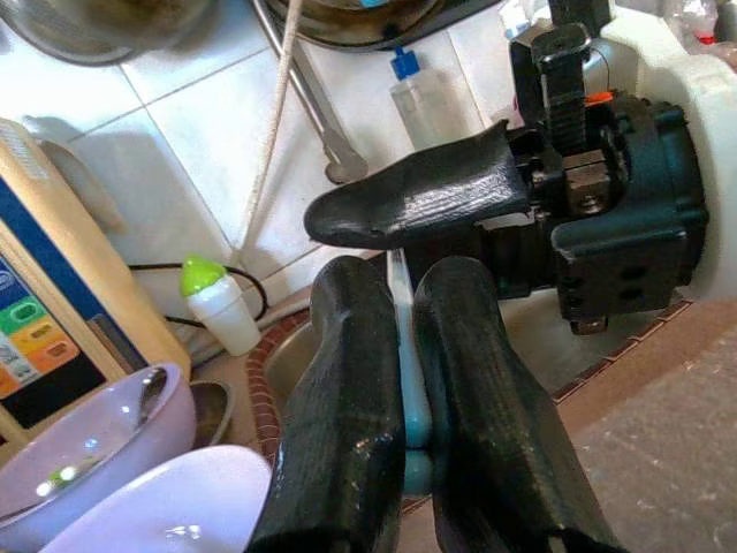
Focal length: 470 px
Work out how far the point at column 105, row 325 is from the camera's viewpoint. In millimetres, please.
About 378 mm.
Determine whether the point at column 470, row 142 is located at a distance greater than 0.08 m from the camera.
Yes.
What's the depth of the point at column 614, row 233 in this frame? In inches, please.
About 4.0 in.
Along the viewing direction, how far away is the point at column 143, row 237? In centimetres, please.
About 52.3 cm.
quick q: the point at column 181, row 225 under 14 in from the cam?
No.
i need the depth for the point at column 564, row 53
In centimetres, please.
Around 9.5 cm.
